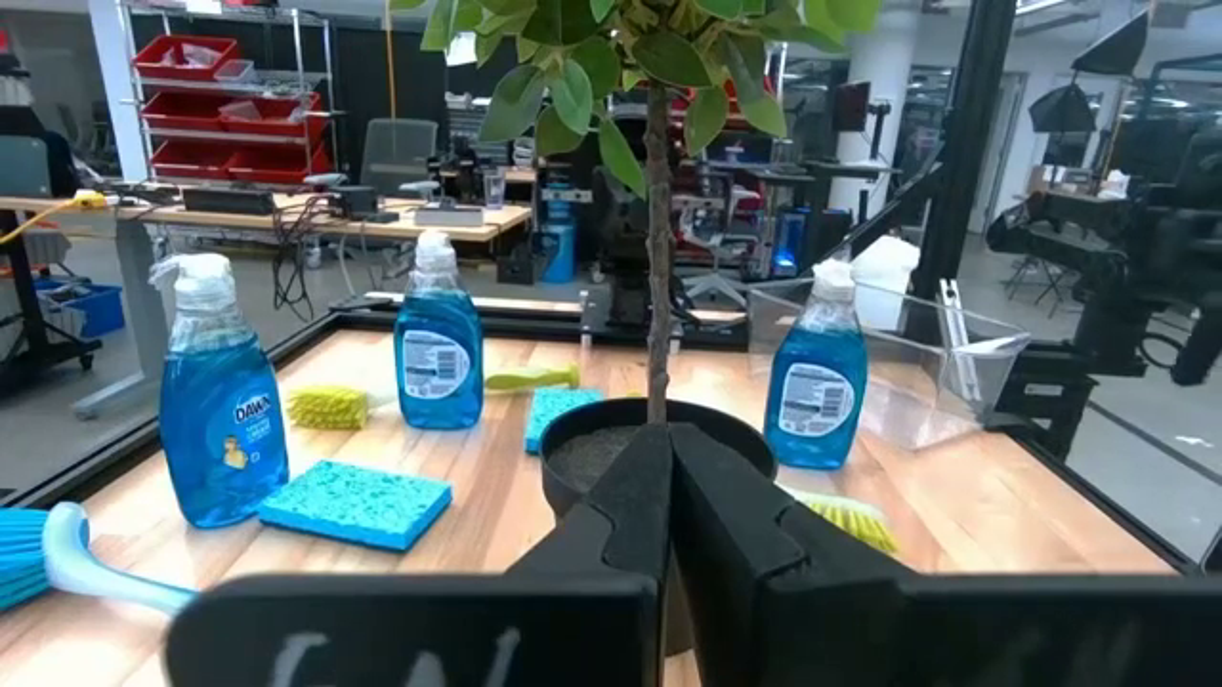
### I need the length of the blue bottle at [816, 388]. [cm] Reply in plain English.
The estimate for the length of the blue bottle at [816, 388] is 16.5 cm.

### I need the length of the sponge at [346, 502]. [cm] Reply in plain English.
The estimate for the length of the sponge at [346, 502] is 10.7 cm.

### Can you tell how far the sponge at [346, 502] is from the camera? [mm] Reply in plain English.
In this image, the depth of the sponge at [346, 502] is roughly 395 mm.

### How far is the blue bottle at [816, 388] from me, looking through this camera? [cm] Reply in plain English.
The blue bottle at [816, 388] lies at roughly 48.1 cm from the camera.

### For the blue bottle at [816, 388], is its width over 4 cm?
Yes.

